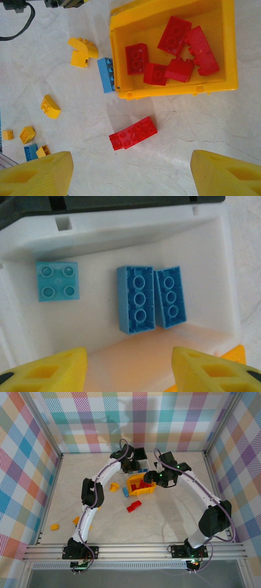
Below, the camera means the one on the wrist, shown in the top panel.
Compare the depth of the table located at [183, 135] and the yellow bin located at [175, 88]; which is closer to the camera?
the yellow bin
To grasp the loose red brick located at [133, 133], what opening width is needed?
approx. 3.1 cm
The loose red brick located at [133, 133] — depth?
approx. 27.3 cm
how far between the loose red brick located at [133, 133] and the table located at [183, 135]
approx. 8.2 cm
